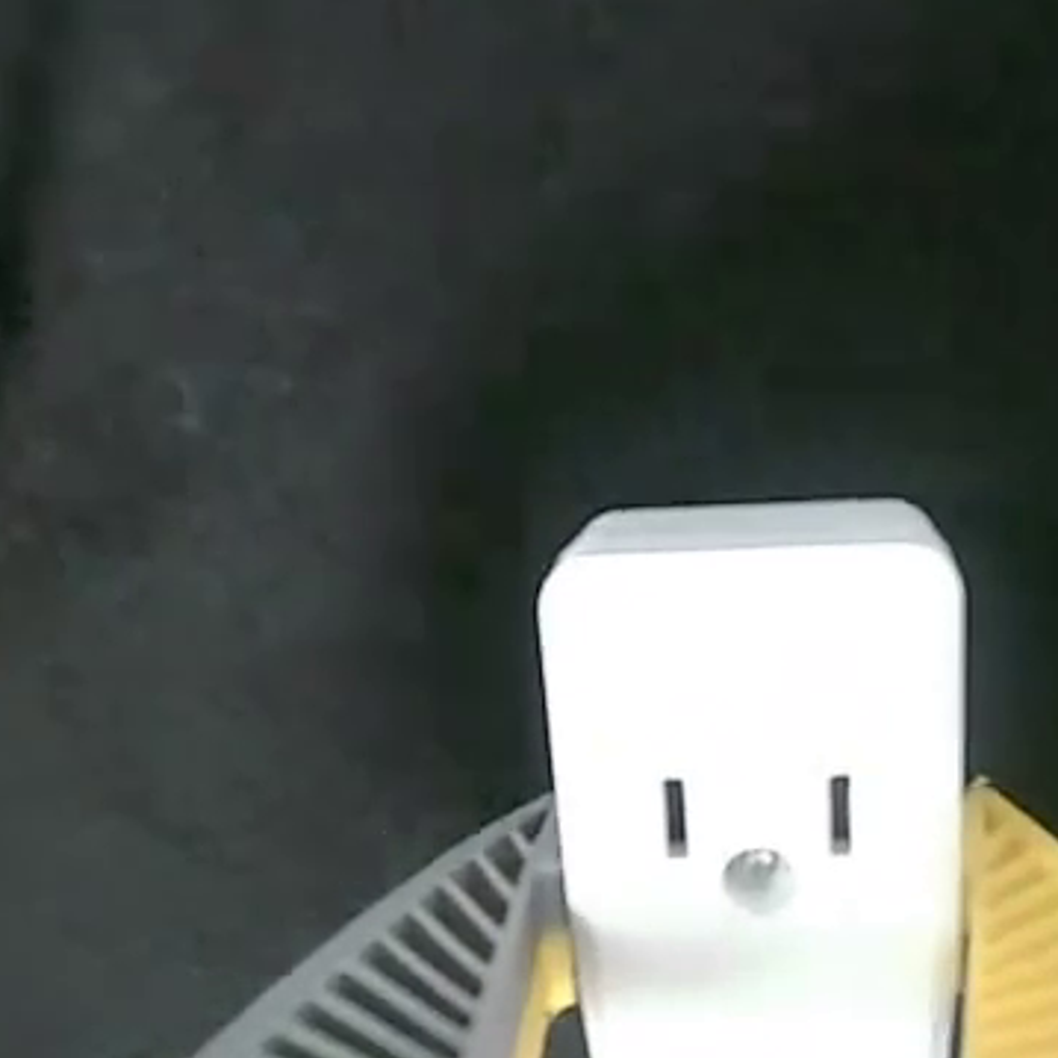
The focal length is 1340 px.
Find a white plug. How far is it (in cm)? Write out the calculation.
Position in the image: (752, 661)
Opposite edges: (564, 851), (959, 851)
Apparent span = 959 - 564 = 395 px
Real span ≈ 3.3 cm
Depth = focal length * real span / apparent span = 1340 * 3.3 / 395 = 11.2 cm
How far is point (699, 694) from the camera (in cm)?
10.9
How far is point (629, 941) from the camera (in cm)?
11.5
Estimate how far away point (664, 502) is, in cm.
13.3
